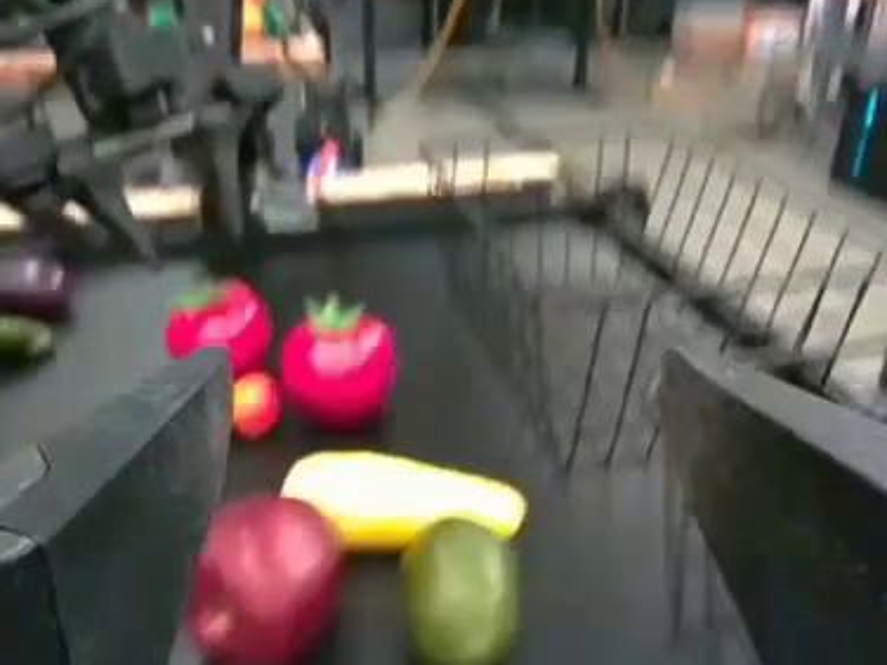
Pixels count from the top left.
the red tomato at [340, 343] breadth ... 67 millimeters
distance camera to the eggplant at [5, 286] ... 532 millimeters
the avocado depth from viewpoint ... 303 millimeters
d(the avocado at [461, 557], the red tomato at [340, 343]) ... 163 millimeters
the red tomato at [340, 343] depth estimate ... 439 millimeters
